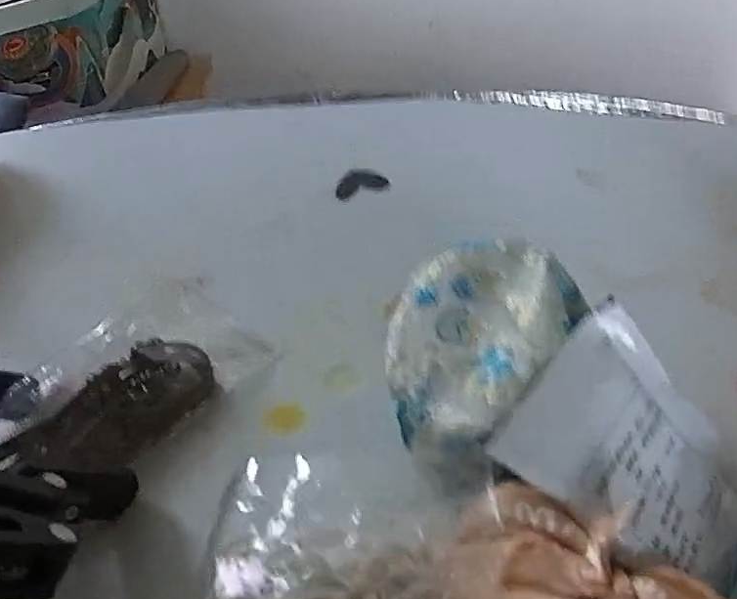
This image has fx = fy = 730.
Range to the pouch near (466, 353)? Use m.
~0.224 metres.
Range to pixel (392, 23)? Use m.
~1.224 metres.
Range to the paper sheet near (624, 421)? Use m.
~0.207 metres.
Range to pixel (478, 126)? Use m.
~0.438 metres.
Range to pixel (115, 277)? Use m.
~0.346 metres.
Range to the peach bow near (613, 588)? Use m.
~0.171 metres.
